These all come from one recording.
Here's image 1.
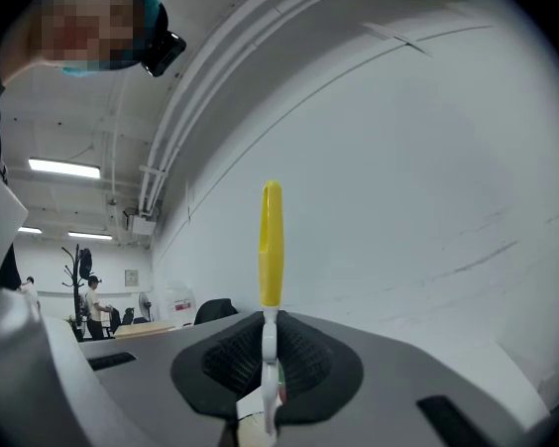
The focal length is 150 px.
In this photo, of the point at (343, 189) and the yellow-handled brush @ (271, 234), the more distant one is the point at (343, 189).
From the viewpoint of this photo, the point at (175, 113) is 1275 millimetres away.
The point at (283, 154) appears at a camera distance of 829 millimetres.
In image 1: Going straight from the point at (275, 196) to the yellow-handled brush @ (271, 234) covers 26 millimetres.
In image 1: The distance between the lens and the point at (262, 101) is 1021 millimetres.
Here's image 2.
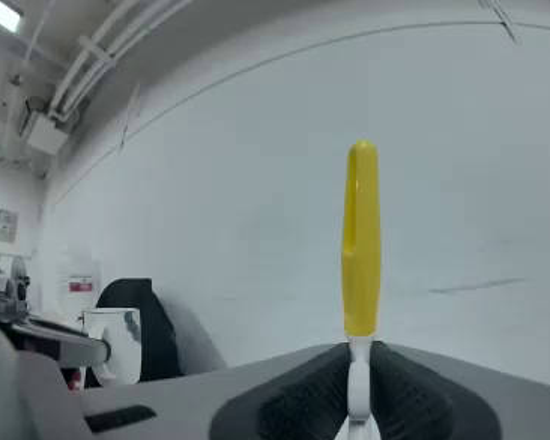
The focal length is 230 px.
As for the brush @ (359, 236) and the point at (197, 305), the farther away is the point at (197, 305).
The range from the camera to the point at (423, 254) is 528 millimetres.
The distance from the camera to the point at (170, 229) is 1101 millimetres.
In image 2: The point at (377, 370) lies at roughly 78 millimetres from the camera.
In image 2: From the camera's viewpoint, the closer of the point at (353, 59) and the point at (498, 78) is the point at (498, 78).
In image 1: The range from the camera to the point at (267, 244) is 95 millimetres.
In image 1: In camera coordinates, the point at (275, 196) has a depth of 101 millimetres.
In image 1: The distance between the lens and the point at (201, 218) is 1359 millimetres.
